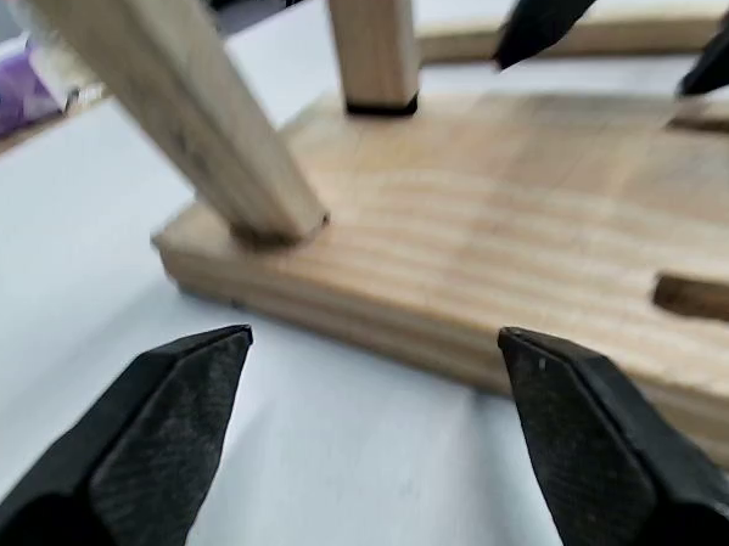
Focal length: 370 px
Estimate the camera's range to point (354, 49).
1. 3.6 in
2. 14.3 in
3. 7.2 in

3.

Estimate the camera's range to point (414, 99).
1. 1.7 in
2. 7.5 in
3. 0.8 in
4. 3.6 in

2.

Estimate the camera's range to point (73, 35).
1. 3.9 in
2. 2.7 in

1.

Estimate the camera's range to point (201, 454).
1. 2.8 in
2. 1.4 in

1.

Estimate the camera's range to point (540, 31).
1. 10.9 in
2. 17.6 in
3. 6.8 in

3.

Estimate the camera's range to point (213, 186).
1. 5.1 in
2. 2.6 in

1.

